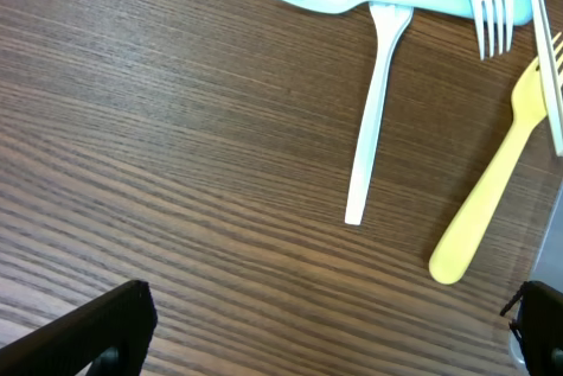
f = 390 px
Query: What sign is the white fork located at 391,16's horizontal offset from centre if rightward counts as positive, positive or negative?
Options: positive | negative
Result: positive
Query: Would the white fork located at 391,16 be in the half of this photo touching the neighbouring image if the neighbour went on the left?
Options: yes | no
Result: no
